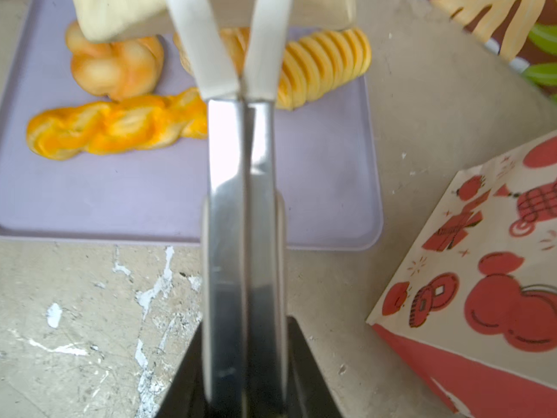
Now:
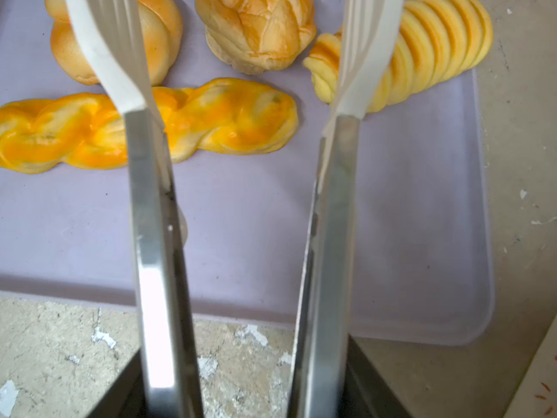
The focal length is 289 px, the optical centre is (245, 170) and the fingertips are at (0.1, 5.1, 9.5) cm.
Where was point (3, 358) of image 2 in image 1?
[48, 289]
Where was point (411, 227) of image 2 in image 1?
[328, 181]
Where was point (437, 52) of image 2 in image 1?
[334, 65]
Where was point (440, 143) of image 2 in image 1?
[346, 126]
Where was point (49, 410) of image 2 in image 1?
[85, 320]
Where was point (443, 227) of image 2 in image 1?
[350, 180]
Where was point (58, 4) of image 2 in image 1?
[77, 41]
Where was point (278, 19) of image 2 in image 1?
[229, 47]
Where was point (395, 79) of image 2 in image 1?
[308, 82]
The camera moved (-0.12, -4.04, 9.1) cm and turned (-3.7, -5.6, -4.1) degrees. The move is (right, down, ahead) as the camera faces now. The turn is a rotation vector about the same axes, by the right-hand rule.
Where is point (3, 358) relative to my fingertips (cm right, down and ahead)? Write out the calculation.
In image 1: (48, 289)
Lens distortion: small
With the camera's turn undone = (48, 289) rotated by (3.7, 5.6, 4.1) degrees = (84, 249)
Disparity in y = 249 − 358 = -109 px
Pixels from centre = 249 − 170 = 79 px
Depth = (focal length × move down − pixels from centre × move ahead) ÷ disparity = (289 × (-4.04) − 79 × 9.1) ÷ (-109) = (-1167.56 − 718.9) ÷ (-109) = -1886.46 ÷ (-109) = 17.3 cm
Right of the camera ≈ -14.6 cm
Down from the camera ≈ 10.5 cm
From the fingertips = (right, down, depth) − fingertips = (-14.6, 10.5, 17.3) − (0.1, 5.1, 9.5) = (-14.7, 5.4, 7.8) cm
Between the fingers? no
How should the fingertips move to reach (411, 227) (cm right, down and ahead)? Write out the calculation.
In image 1: (328, 181)
Lens distortion: small
With the camera's turn undone = (328, 181) rotated by (3.7, 5.6, 4.1) degrees = (359, 170)
Disparity in y = 170 − 227 = -57 px
Pixels from centre = 170 − 170 = 0 px
Depth = (focal length × move down − pixels from centre × move ahead) ÷ disparity = (289 × (-4.04) − 0 × 9.1) ÷ (-57) = (-1167.56 − 0) ÷ (-57) = -1167.56 ÷ (-57) = 20.5 cm
Right of the camera ≈ 11.8 cm
Down from the camera ≈ 3.7 cm
From the fingertips = (right, down, depth) − fingertips = (11.8, 3.7, 20.5) − (0.1, 5.1, 9.5) = (11.7, -1.4, 11.0) cm
Between the fingers? no
